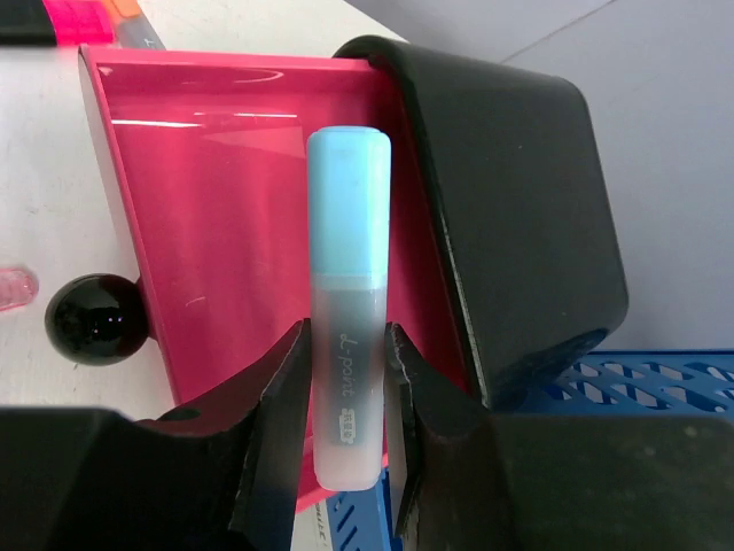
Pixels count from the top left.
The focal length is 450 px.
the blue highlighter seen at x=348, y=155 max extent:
11.3 centimetres.
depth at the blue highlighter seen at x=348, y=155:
12.0 centimetres.
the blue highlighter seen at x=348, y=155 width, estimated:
2.2 centimetres.
